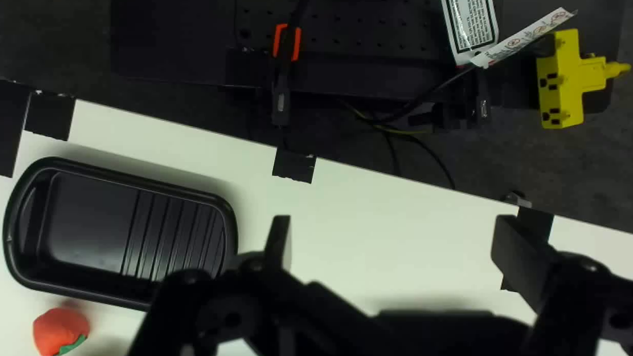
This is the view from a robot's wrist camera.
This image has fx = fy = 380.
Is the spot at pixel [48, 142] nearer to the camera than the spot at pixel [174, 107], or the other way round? The spot at pixel [48, 142]
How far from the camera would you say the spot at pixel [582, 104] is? 44 cm
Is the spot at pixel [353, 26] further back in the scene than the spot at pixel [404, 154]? No
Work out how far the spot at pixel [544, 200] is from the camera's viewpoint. 128 cm
